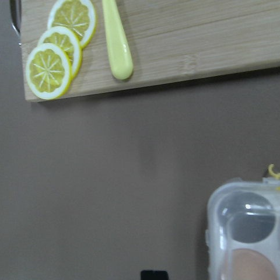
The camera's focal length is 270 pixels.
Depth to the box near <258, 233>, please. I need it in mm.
roughly 198 mm
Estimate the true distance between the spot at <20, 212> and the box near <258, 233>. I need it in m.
roughly 0.271 m
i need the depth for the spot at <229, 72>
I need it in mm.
roughly 230 mm
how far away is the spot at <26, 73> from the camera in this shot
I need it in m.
roughly 0.291 m
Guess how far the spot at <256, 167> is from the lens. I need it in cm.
roughly 23.4 cm
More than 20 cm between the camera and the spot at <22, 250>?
yes
